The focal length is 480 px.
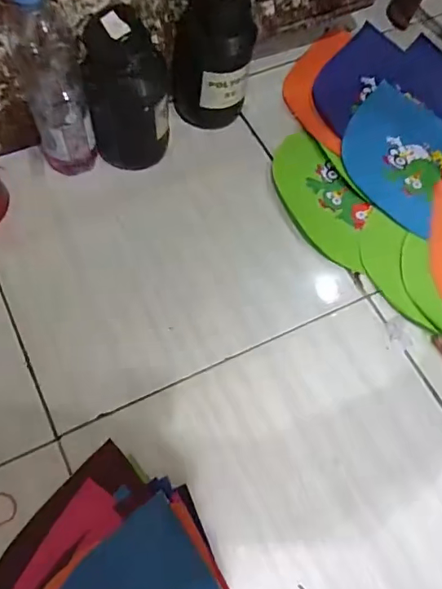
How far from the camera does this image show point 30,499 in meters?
0.470

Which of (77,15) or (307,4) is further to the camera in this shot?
(307,4)

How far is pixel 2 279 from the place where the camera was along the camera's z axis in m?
0.580

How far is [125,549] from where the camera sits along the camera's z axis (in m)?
0.443

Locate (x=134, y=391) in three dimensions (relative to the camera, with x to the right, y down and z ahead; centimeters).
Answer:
(-9.7, 11.0, 53.1)

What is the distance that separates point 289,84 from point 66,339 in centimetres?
51.3

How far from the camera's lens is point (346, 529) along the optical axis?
47.6 centimetres

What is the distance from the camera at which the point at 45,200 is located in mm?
628

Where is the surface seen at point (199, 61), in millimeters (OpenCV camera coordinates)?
(-29, -297, 641)

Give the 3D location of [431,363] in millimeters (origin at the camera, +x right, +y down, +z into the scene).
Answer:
(246, 81, 563)

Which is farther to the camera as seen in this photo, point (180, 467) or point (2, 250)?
point (2, 250)

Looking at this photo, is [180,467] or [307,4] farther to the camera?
[307,4]

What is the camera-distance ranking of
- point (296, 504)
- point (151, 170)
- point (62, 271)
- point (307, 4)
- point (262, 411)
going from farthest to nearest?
point (307, 4)
point (151, 170)
point (62, 271)
point (262, 411)
point (296, 504)

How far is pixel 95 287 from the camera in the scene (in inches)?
22.97

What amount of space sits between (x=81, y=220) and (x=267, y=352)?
0.290 m

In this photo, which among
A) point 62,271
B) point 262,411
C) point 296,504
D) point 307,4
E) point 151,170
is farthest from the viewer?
point 307,4

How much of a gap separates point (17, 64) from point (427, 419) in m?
0.611

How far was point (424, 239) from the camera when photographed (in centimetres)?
63.2

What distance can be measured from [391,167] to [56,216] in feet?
1.530

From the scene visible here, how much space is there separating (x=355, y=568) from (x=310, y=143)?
1.790 ft

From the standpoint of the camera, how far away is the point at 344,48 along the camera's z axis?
0.806 m

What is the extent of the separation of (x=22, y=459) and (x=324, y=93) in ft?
2.186

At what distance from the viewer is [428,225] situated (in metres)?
0.646
